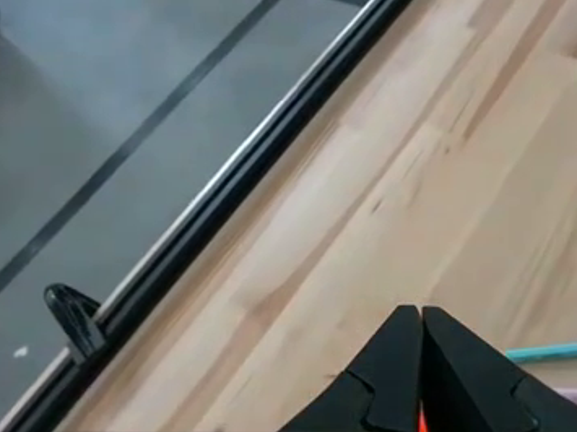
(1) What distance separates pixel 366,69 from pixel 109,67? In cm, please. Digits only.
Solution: 215.6
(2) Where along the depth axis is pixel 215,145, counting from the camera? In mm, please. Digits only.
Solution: 1917
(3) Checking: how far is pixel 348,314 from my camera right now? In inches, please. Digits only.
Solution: 14.5
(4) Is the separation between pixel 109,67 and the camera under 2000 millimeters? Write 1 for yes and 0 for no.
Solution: 0
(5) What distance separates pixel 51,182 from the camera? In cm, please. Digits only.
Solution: 213.5
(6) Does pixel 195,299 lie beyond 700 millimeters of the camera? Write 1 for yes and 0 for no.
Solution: 0
